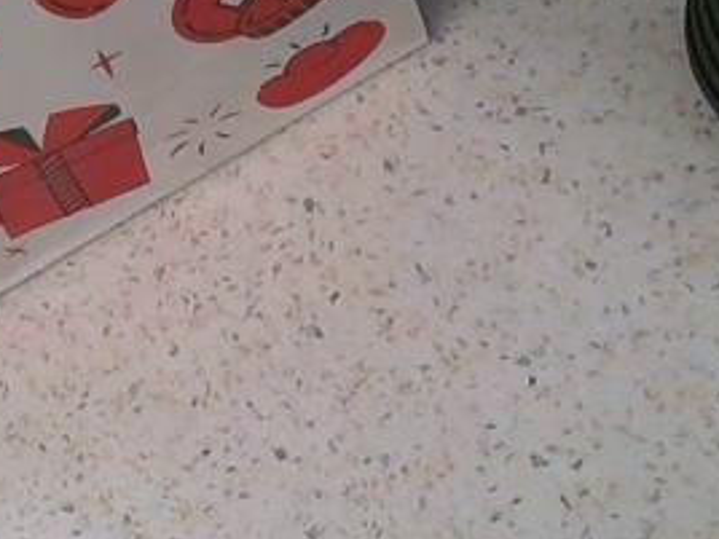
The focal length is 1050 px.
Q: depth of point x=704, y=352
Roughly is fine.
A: 29 cm
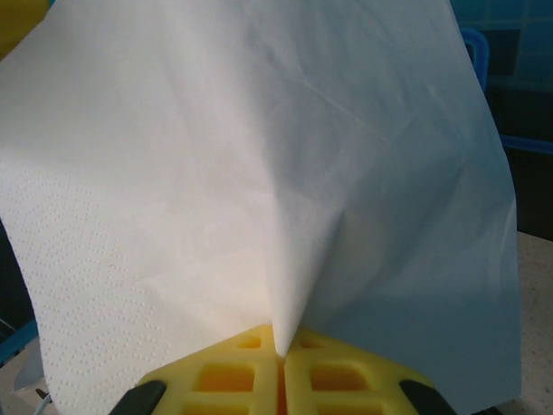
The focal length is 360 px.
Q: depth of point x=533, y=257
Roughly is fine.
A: 50 cm
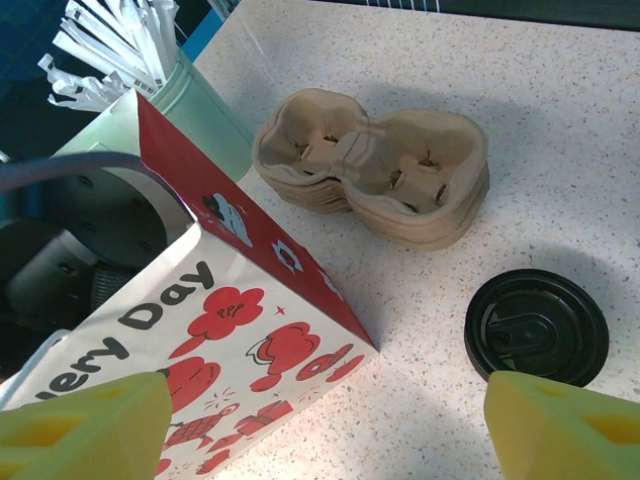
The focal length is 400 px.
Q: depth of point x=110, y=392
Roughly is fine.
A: 8 cm
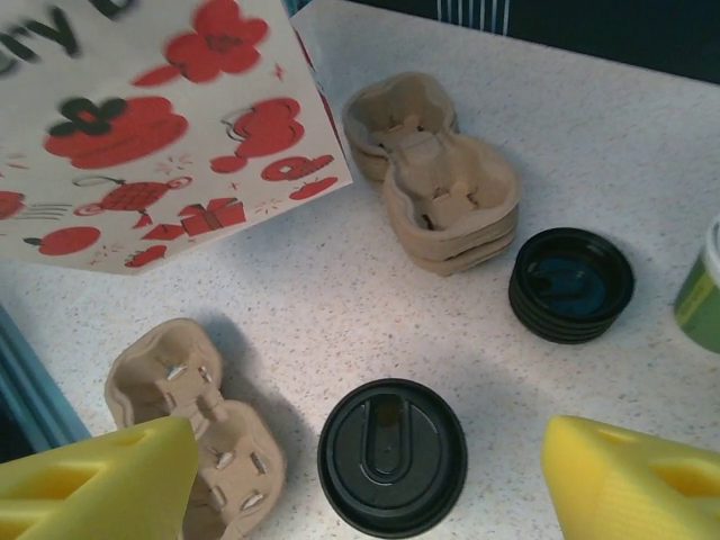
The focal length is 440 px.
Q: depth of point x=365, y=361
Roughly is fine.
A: 41 cm
